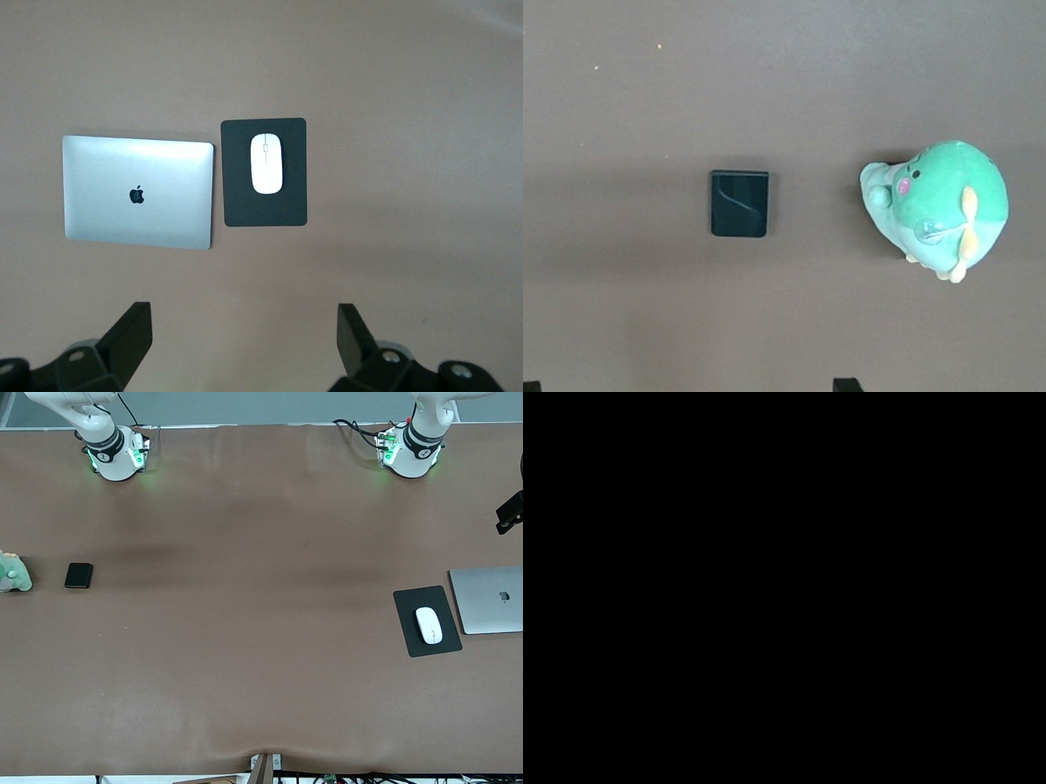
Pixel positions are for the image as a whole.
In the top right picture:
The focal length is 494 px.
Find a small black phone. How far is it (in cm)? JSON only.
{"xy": [740, 204], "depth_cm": 61.9}
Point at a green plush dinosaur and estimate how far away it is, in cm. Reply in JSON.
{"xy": [937, 209], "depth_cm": 44.0}
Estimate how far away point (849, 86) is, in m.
0.586
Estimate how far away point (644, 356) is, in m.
0.698
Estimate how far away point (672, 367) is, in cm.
69.8
